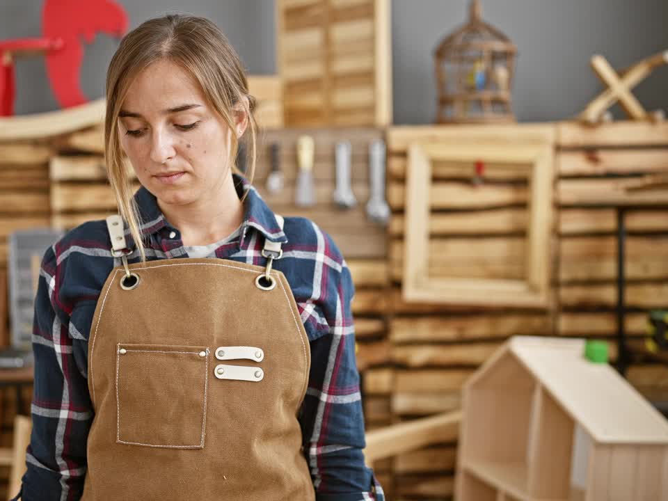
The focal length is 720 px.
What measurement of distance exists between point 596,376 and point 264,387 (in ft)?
5.83

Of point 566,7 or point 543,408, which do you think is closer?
point 543,408

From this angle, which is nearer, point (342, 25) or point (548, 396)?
point (548, 396)

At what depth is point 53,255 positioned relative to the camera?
52.7 inches

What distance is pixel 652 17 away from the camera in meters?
4.02

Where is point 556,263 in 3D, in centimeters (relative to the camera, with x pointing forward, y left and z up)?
(376, -114, -7)

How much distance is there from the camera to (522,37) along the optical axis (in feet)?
13.4

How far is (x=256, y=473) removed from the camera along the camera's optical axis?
4.25ft

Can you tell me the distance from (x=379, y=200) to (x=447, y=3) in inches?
49.5

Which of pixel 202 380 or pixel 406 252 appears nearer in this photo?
pixel 202 380

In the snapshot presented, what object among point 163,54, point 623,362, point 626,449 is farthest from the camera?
point 623,362

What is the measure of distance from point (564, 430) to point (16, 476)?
2.29 metres

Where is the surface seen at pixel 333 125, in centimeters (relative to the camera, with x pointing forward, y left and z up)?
(383, 0, 66)

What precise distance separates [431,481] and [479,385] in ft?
3.47

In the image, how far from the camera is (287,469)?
4.38ft

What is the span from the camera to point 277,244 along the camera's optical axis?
1.38 m

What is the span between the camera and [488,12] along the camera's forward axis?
13.4 feet

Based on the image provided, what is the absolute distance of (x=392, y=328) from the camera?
382cm

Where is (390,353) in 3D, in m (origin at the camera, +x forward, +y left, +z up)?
(3.85, -0.30, -0.55)

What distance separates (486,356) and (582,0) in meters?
2.04

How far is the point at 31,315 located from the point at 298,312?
266 centimetres

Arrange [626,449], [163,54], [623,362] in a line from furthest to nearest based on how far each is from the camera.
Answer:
[623,362]
[626,449]
[163,54]

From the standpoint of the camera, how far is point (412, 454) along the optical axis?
386cm
